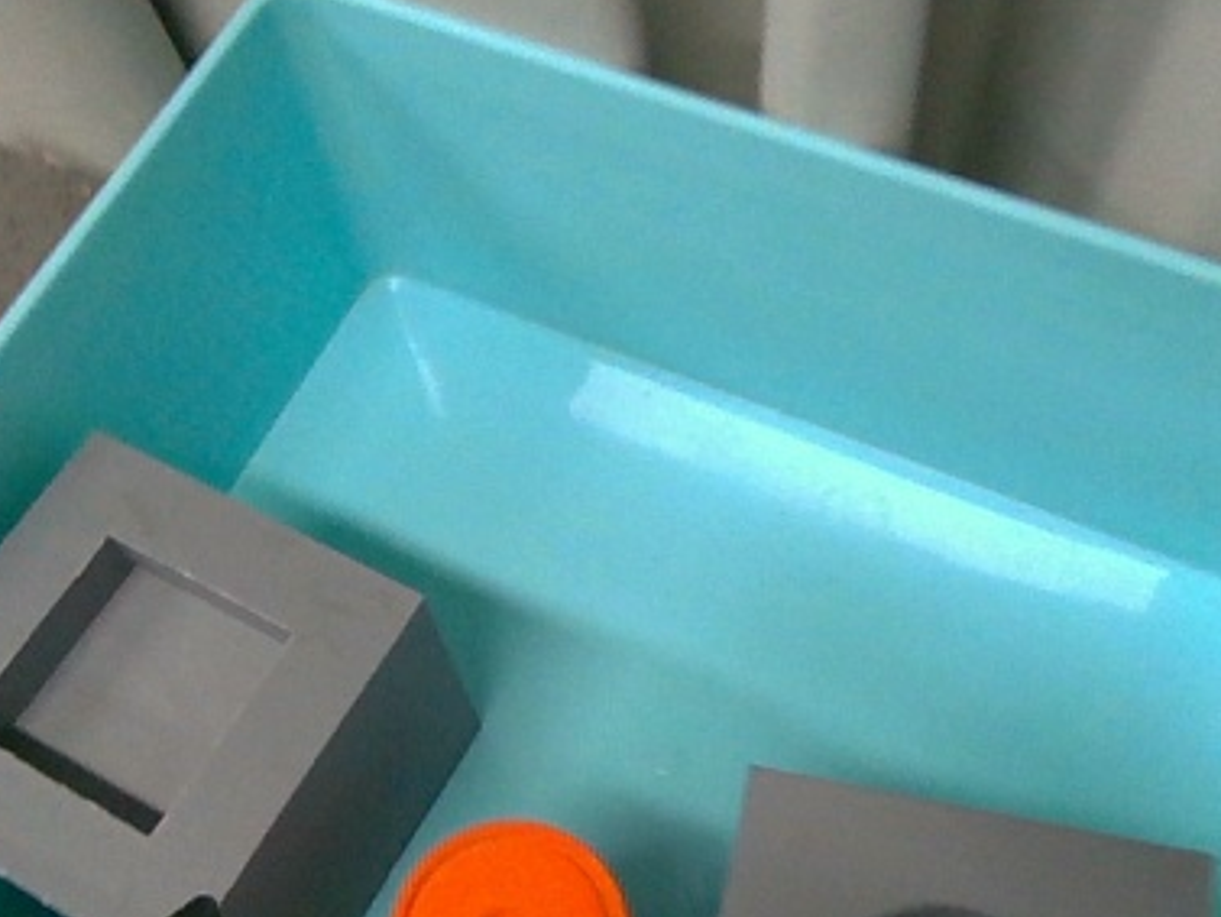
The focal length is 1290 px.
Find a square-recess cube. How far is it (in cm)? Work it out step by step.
Position in the image: (166, 701)
Endpoints: (50, 906), (289, 528)
Apparent span = √((289 - 50)² + (906 - 528)²) = 447 px
Actual span ≈ 9.0 cm
Depth = focal length × actual span / apparent span = 1290 × 9.0 / 447 = 26.0 cm
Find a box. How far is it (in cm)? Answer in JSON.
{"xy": [778, 448], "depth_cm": 37.1}
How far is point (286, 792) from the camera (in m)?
0.255
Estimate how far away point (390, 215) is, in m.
0.374
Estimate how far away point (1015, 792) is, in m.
0.328
